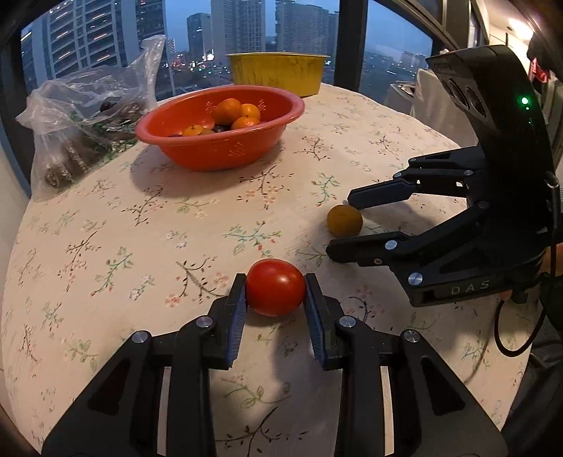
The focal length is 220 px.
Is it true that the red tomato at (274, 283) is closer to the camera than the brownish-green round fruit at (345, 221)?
yes

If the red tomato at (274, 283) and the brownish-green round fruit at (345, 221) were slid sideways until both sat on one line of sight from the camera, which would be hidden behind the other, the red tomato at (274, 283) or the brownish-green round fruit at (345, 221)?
the brownish-green round fruit

